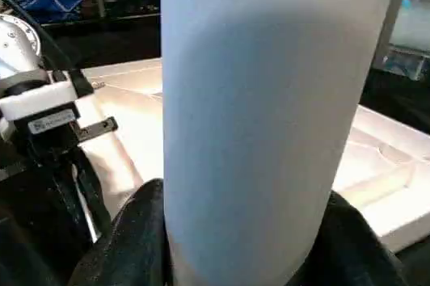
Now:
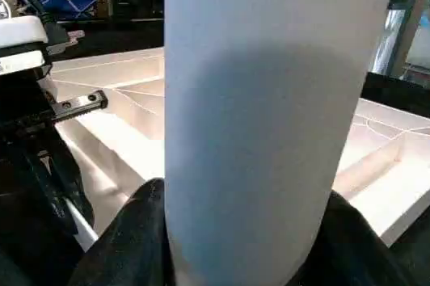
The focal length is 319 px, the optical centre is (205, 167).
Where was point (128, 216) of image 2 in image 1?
on the gripper
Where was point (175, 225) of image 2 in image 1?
on the gripper
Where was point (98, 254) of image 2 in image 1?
on the gripper
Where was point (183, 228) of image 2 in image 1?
on the gripper
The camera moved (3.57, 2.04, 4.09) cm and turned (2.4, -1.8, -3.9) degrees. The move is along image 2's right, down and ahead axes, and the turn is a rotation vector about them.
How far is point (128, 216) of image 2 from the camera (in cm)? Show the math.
Same point in image 1: it moves with the camera, so can't triangulate
Estimated depth ≈ 7.1 cm
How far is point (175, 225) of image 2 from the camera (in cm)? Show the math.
Same point in image 1: it moves with the camera, so can't triangulate
Estimated depth ≈ 6.8 cm
